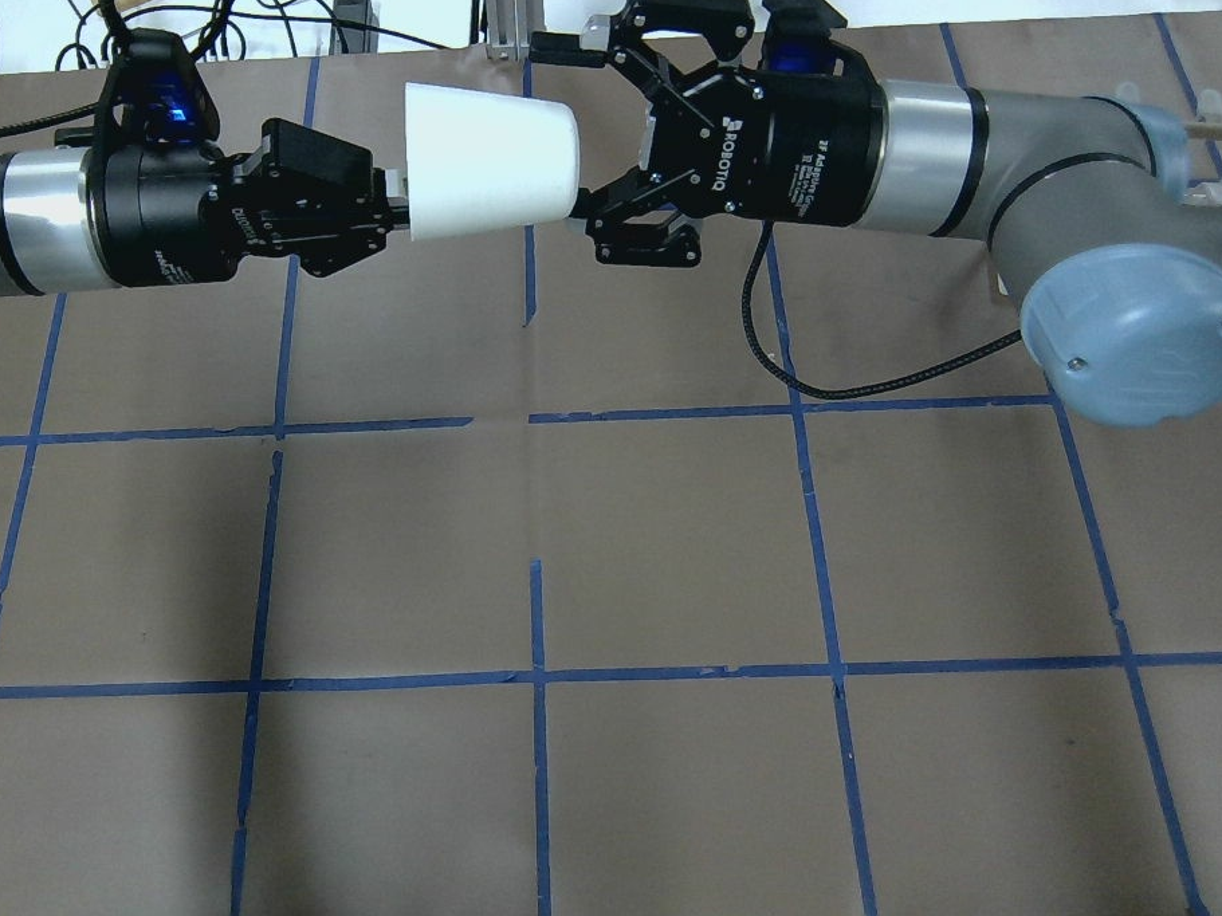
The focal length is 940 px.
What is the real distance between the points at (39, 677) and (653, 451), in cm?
57.3
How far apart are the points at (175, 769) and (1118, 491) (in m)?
0.845
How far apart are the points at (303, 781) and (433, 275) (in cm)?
49.3
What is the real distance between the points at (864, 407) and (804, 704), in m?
0.282
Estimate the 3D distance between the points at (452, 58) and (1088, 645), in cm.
87.1
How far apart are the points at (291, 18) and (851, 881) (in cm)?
113.6
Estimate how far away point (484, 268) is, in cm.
95.6
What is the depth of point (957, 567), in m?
0.804
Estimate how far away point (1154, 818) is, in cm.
71.6
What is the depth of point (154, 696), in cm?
79.5
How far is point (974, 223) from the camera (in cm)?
47.2
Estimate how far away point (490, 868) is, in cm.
72.3
